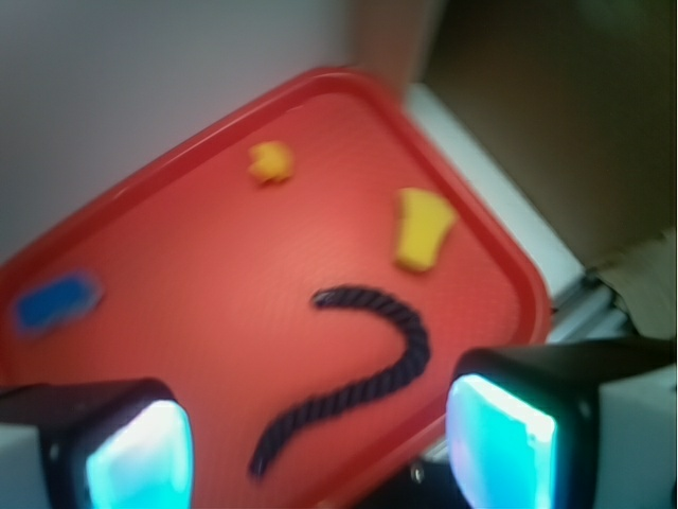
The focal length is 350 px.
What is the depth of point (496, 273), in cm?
27.8
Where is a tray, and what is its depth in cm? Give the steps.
Position in the image: (190, 286)
Edges: (146, 165), (381, 479)
Apparent size = sqrt((381 - 146)**2 + (479 - 165)**2) = 392 px
Physical size ~ 31.0 cm
Depth = focal length * physical size / apparent size = 350 * 31.0 / 392 = 27.7 cm
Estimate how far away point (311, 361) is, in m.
0.268
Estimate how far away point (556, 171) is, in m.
0.256
